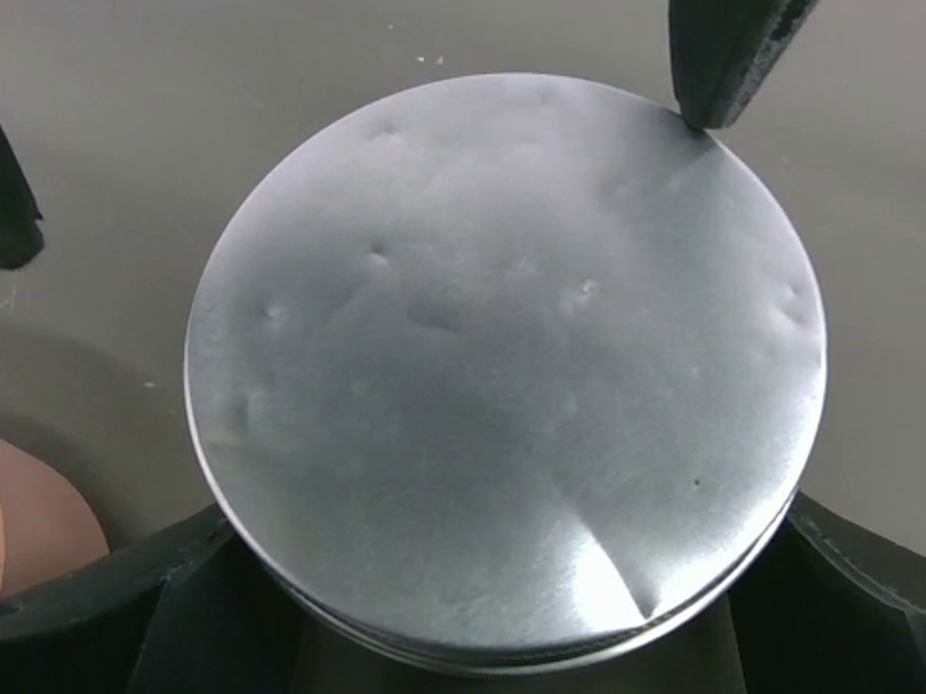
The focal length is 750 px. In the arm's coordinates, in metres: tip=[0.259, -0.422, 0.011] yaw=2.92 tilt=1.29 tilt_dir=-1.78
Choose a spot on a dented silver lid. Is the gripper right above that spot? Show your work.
Dented silver lid: pixel (504, 345)
Where the gripper would land: (516, 475)
Gap right in the image: about 0.002 m
Gap up in the image: about -0.003 m
Image right, in the arm's axes = (cos(yaw), sin(yaw)) = (cos(2.92), sin(2.92)) = (-0.976, 0.220)
Image up, in the arm's axes = (-sin(yaw), cos(yaw)) = (-0.220, -0.976)
Move = gap right * image right + gap up * image up = 0.002 * (-0.976, 0.220) + (-0.003) * (-0.220, -0.976) = (-0.001, 0.003) m
New position = tip + move = (0.259, -0.422) + (-0.001, 0.003) = (0.258, -0.419) m
Length of the move = sqrt((-0.001)^2 + 0.003^2) = 0.003 m
Lined up (within 0.02 m)? 0.003 < 0.02, so yes
